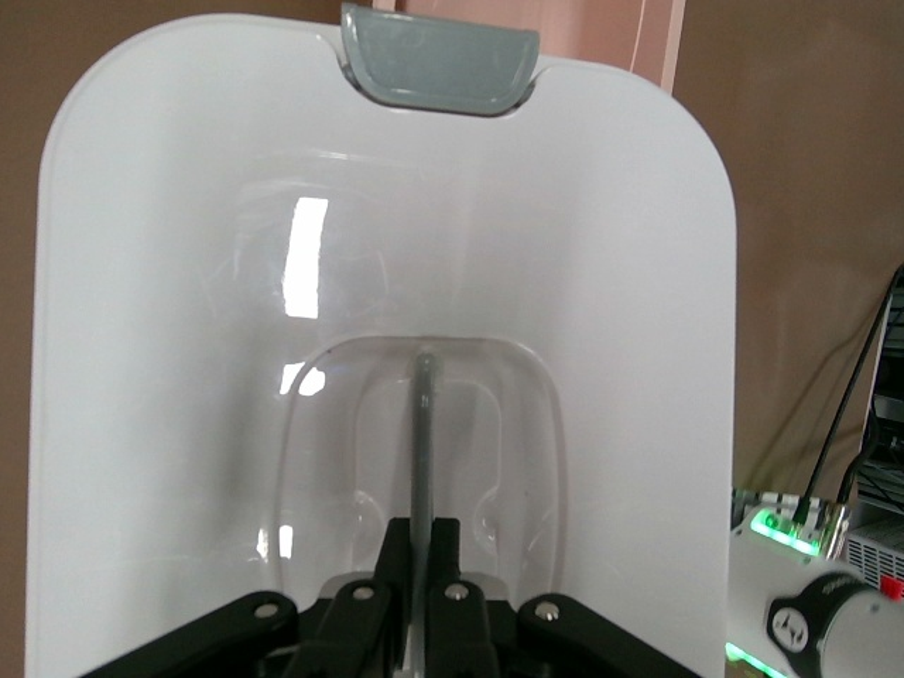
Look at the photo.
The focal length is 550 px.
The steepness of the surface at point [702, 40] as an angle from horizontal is 0°.
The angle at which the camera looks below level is 70°.
